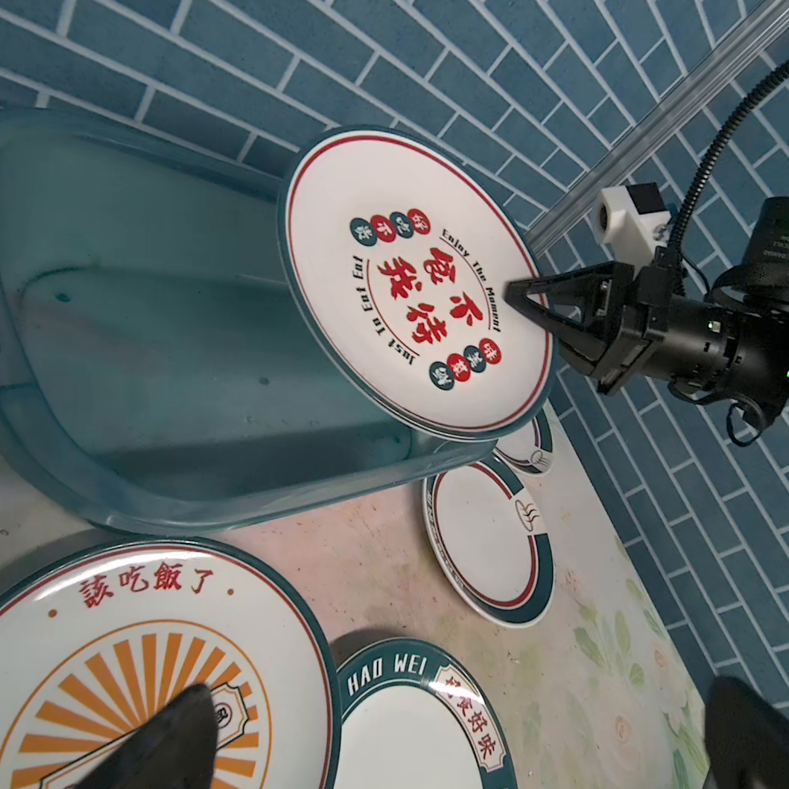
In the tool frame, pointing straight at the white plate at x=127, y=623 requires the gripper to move down.
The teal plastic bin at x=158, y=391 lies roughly 31.8 centimeters from the fingertips.
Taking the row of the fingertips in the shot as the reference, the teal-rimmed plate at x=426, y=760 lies below it.
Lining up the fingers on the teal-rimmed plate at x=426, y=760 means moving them 2.5 centimeters to the left and 27.3 centimeters down.
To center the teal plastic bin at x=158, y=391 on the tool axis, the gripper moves 20.3 centimeters to the left and 5.6 centimeters down.
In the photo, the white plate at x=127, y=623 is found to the left of the gripper.
